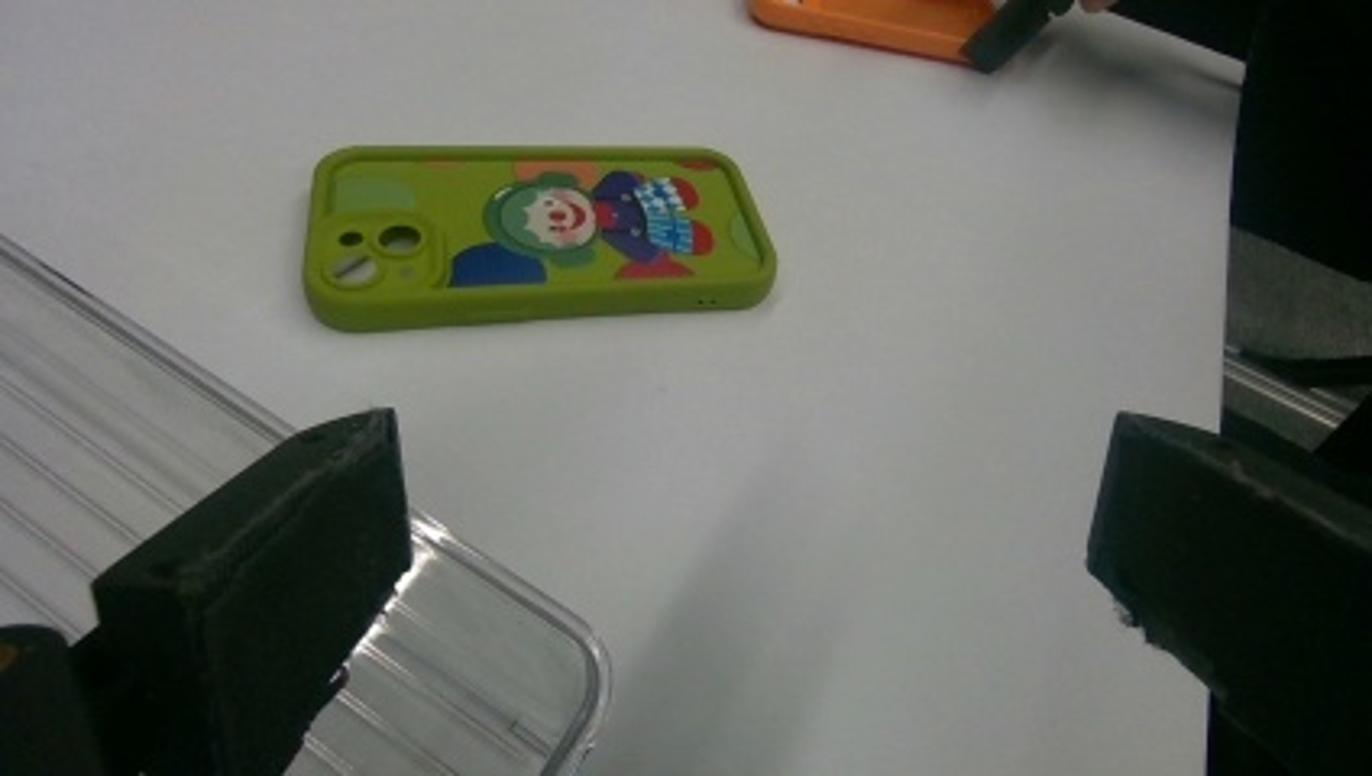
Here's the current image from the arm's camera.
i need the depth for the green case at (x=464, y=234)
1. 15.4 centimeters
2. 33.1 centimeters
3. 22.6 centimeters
3.
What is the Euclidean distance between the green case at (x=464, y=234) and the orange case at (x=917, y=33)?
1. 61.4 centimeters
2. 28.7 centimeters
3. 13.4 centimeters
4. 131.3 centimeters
2.
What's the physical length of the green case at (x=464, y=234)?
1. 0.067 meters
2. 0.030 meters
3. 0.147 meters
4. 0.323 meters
3.
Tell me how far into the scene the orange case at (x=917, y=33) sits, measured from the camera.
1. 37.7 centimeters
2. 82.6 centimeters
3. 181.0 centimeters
1.
